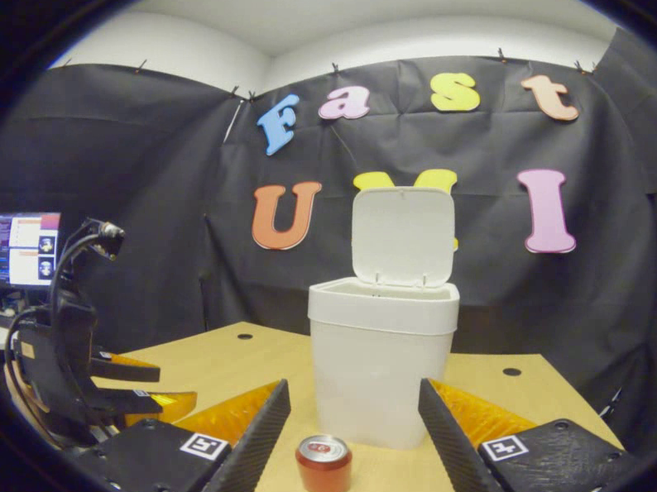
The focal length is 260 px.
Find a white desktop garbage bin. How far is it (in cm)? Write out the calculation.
Pixel: (384, 312)
Endpoints: (309, 311), (456, 321)
Apparent size = sqrt((456 - 309)**2 + (321 - 311)**2) = 147 px
Real size ~ 17.8 cm
Distance = focal length * real size / apparent size = 260 * 17.8 / 147 = 31.5 cm
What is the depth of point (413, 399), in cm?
29.1
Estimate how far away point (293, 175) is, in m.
0.988
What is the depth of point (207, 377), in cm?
49.6
